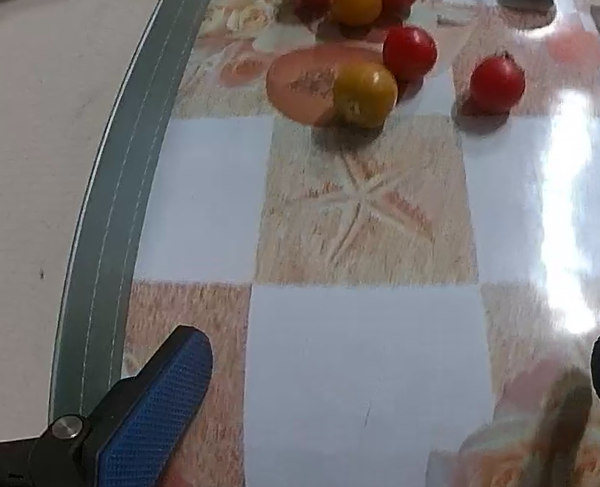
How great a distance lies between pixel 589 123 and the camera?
141mm

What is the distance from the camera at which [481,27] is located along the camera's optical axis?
0.164m

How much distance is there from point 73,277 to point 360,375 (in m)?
0.078

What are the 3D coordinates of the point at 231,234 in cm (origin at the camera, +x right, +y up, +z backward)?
(-2.2, 0.3, -14.4)

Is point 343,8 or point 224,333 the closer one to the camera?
point 224,333

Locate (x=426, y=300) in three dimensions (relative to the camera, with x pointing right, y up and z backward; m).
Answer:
(0.035, -0.016, -0.126)

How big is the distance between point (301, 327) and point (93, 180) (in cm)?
6.9

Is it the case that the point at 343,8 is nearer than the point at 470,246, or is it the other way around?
the point at 470,246

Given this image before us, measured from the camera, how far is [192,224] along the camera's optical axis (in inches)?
5.79

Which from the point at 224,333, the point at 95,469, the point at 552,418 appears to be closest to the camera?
the point at 95,469

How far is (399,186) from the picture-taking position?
14.2cm

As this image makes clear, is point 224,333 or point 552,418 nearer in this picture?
point 552,418

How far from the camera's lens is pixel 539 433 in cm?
10.4

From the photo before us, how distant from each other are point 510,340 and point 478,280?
20 millimetres

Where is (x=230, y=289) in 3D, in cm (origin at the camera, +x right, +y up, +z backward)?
(-2.1, -1.4, -13.6)

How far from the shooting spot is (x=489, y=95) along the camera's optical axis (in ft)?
0.457

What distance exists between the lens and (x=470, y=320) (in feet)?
0.397

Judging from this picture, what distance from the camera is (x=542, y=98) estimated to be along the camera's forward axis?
14.8 centimetres

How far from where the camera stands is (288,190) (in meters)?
0.147

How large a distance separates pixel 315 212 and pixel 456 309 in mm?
52

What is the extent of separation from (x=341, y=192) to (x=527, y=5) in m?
0.126

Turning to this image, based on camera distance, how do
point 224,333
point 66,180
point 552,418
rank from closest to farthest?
point 552,418 < point 224,333 < point 66,180

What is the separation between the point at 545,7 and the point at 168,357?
20.2 cm
